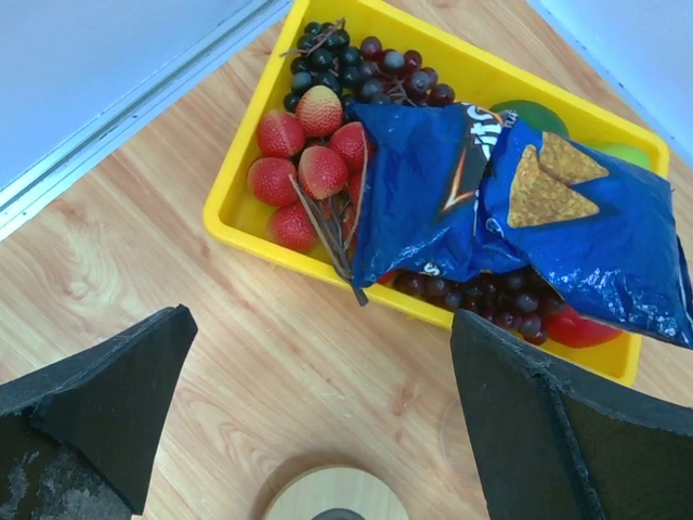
So is the point at [220, 68] further from the camera than 200 mm, would you say? yes
How long would a straight line from the point at [509, 381] to the point at [588, 444] be? Reply in plain English. Roughly 30 mm.
Is it the point at [445, 298] or the point at [509, 381] that's closer to the camera? Reply in plain English. That's the point at [509, 381].
If I drew a straight line from the point at [110, 74] to the point at [252, 339], how long would it be? Reply in plain English. Straight line: 249 mm.
I'd like the distance from the camera to the point at [110, 74]. Reply in plain English. It's roughly 376 mm from the lens.
Which is the more faraway one, the point at [631, 23] or the point at [588, 444]? Reply in plain English. My answer is the point at [631, 23].
